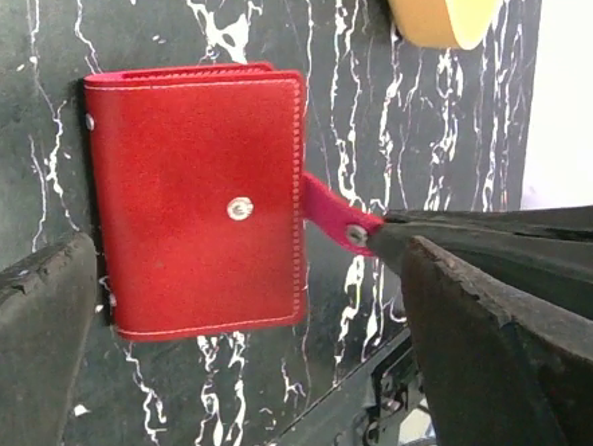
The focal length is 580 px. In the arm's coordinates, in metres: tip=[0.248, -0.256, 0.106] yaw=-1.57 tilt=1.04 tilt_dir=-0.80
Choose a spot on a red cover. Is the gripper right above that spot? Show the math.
Red cover: pixel (196, 136)
Going straight down, the gripper lands at: (45, 186)
Error right in the image ≈ 0.039 m
Error up in the image ≈ 0.017 m
Image right, in the arm's axes = (cos(yaw), sin(yaw)) = (cos(-1.57), sin(-1.57)) = (0.001, -1.000)
Image up, in the arm's axes = (-sin(yaw), cos(yaw)) = (1.000, 0.001)
Move = error right · image right + error up · image up = 0.039 · (0.001, -1.000) + 0.017 · (1.000, 0.001) = (0.017, -0.039) m
New position = tip + move = (0.248, -0.256) + (0.017, -0.039) = (0.265, -0.295) m
Distance to move = √(0.017² + (-0.039)²) = 0.043 m
Lined up (within 0.02 m)? 0.043 ≥ 0.02, so no
